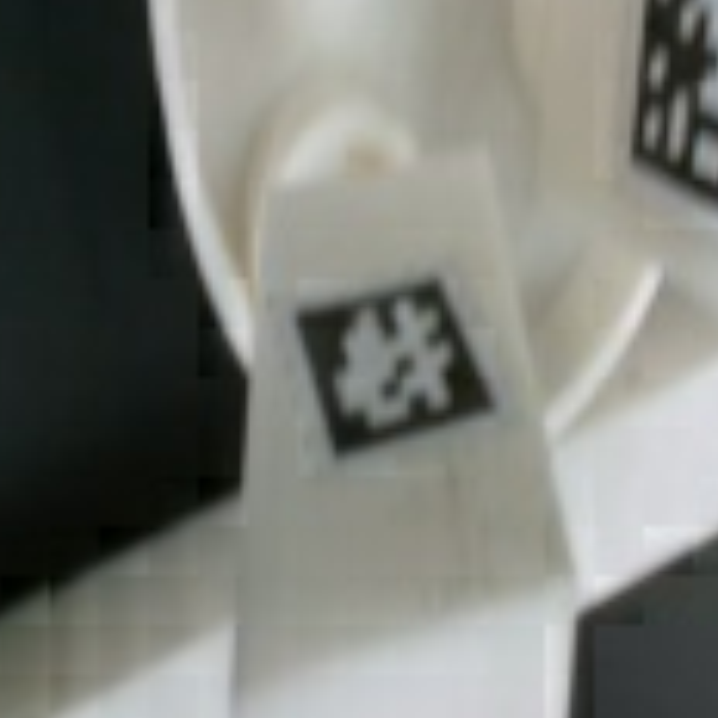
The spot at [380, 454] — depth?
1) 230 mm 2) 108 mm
2

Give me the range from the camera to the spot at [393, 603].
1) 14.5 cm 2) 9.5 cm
2

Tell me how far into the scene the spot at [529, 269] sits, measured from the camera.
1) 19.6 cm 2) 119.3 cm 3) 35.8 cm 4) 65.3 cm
1

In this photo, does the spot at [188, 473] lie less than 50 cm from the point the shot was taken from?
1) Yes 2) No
1

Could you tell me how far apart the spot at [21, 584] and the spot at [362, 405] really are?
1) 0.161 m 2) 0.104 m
2

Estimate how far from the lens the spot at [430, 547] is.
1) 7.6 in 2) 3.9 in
2

